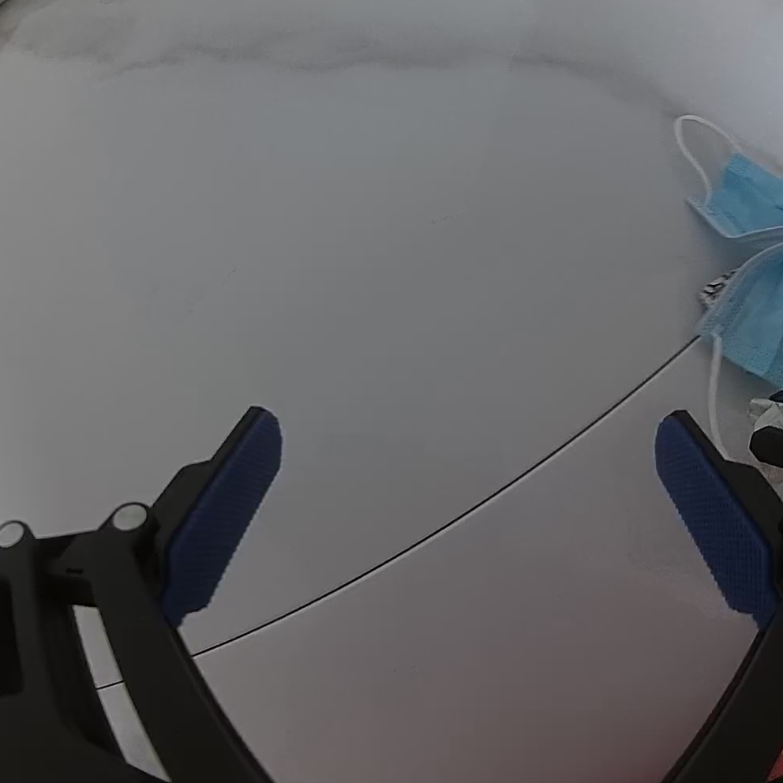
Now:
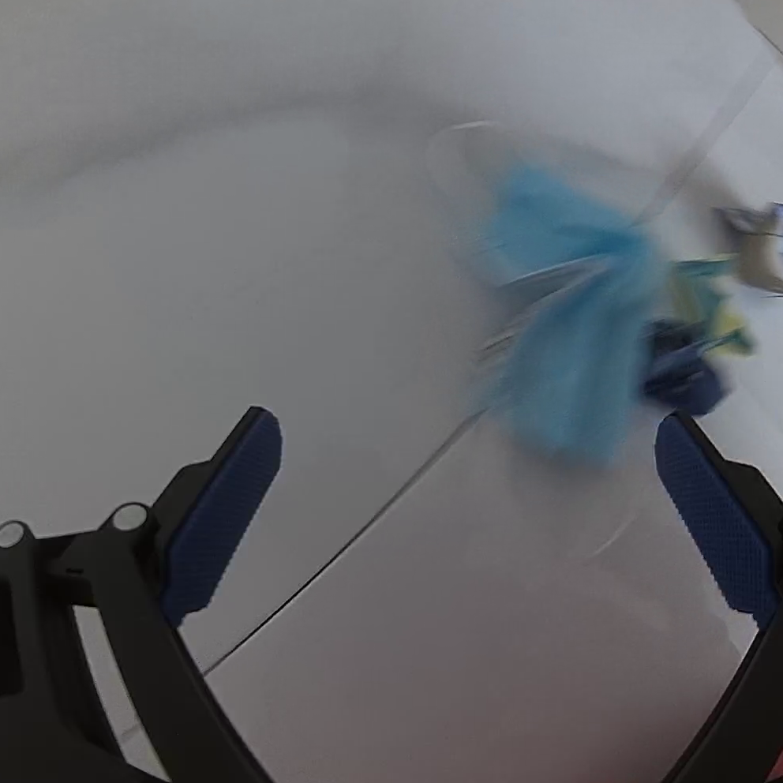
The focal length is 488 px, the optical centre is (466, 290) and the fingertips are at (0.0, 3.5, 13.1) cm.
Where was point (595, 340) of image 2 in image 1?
out of view
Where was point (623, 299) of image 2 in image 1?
out of view
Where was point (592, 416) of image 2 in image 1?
[781, 357]
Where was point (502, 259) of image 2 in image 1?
[724, 221]
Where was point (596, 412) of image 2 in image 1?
out of view
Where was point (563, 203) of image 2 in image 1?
[776, 188]
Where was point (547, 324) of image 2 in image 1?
[763, 270]
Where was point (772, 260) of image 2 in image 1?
out of view
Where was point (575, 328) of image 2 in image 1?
out of view
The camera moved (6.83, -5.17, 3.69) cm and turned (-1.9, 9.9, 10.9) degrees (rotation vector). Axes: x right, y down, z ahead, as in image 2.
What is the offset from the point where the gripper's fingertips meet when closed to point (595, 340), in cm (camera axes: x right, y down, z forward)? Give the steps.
Same point in image 1: out of view, so can't triangulate
Estimated depth: about 17.4 cm
Right of the camera: about 4.8 cm
Down from the camera: about 1.8 cm
From the fingertips = (right, down, depth) - fingertips = (4.8, 1.8, 17.4) - (0.0, 3.5, 13.1) = (4.8, -1.7, 4.3) cm
Between the fingers? no
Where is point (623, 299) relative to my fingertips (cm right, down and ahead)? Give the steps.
Same point in image 1: out of view, so can't triangulate
Estimated depth: about 16.9 cm
Right of the camera: about 5.7 cm
Down from the camera: about 0.3 cm
From the fingertips = (right, down, depth) - fingertips = (5.7, 0.3, 16.9) - (0.0, 3.5, 13.1) = (5.7, -3.2, 3.8) cm
Between the fingers? no
